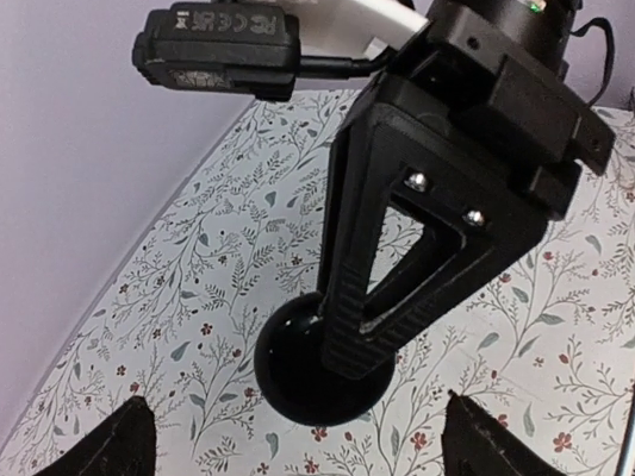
1. Find the distance between the spot at pixel (x=299, y=367) and the camera. In inches, please. No need to be exact. Answer in a sentence.
The spot at pixel (x=299, y=367) is at a depth of 5 in.
2. Find the distance between the spot at pixel (x=246, y=163) and the camera. In inches, please. No need to be exact. Answer in a sentence.
The spot at pixel (x=246, y=163) is at a depth of 27 in.
3. Find the distance between the black case at (x=319, y=369) and the camera. In inches, please. No need to be exact. Answer in a sentence.
The black case at (x=319, y=369) is at a depth of 5 in.
4. Find the distance between the spot at pixel (x=517, y=421) and the camera. In inches, please. No need to be exact. Answer in a sentence.
The spot at pixel (x=517, y=421) is at a depth of 12 in.
5. Find the distance between the spot at pixel (x=567, y=67) and the camera. In inches, please. No need to be exact. Answer in a sentence.
The spot at pixel (x=567, y=67) is at a depth of 5 in.
